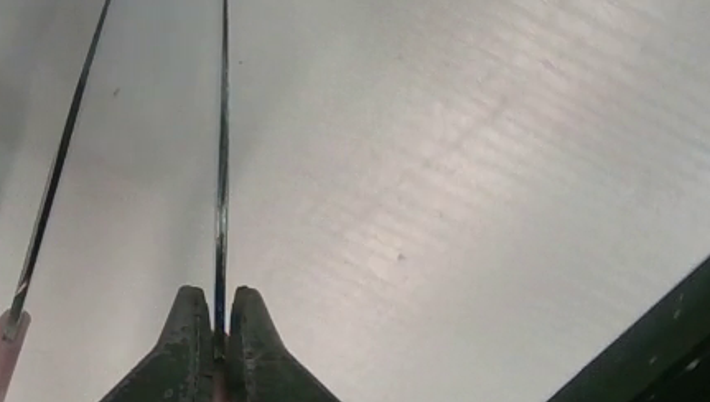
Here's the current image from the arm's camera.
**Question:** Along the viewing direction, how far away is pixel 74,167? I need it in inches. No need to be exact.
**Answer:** Somewhere near 6 inches.

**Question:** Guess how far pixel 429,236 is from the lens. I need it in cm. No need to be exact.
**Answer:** Estimated at 18 centimeters.

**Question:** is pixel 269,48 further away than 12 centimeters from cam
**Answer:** yes

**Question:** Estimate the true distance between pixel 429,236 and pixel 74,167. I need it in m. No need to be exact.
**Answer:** Looks like 0.09 meters.

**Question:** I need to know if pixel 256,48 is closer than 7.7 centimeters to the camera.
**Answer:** no

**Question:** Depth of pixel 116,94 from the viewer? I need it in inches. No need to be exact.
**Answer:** Pixel 116,94 sits about 6 inches away.

